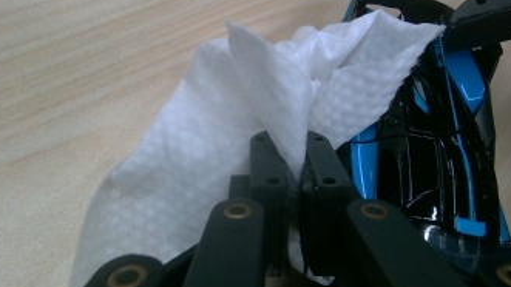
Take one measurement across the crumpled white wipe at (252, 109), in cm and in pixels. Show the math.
True size ≈ 10.9 cm
Edges: (79, 241), (383, 11)
Size in the image = √((383 - 79)² + (241 - 11)²) = 381 px
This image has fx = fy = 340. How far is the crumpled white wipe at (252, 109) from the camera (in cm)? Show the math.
Distance = focal length × true size / size in the image = 340 × 10.9 / 381 = 9.7 cm
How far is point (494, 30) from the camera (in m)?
0.12
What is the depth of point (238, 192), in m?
0.08
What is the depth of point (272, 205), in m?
0.07
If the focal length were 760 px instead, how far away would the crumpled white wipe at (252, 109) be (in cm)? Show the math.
Distance = focal length × true size / size in the image = 760 × 10.9 / 381 = 21.7 cm
